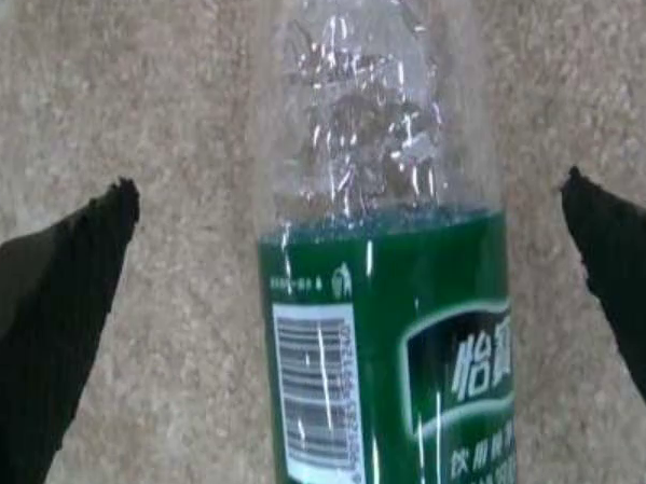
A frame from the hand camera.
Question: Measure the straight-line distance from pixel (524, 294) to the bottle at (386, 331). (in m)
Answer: It comes to 0.077 metres.

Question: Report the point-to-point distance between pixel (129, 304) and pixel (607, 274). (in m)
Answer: That's roughly 0.168 metres.

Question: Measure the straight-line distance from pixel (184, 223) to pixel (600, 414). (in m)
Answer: About 0.149 metres, straight-line.

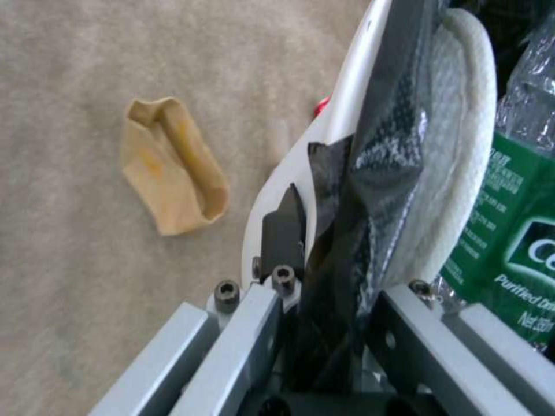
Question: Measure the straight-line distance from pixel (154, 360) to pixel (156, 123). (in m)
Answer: It comes to 0.449 metres.

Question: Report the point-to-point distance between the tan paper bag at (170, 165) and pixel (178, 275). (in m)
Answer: That's roughly 0.137 metres.

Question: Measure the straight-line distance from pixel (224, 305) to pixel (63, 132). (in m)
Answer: About 0.450 metres, straight-line.

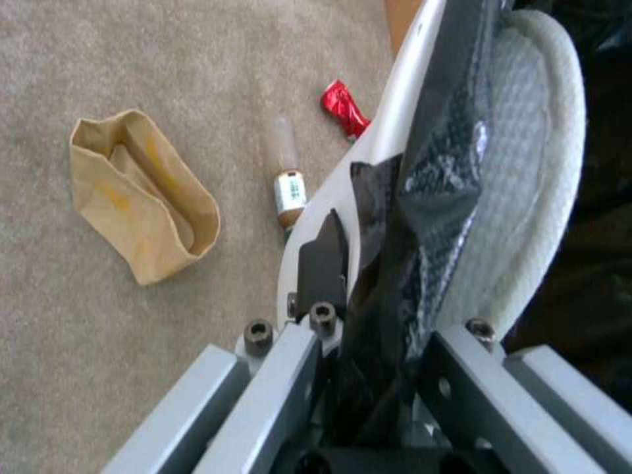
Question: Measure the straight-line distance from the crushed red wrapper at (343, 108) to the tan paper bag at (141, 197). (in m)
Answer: It comes to 0.413 metres.

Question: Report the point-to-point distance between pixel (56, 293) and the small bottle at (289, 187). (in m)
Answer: That's roughly 0.323 metres.

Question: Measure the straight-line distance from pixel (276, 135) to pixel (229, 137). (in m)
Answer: About 0.082 metres, straight-line.

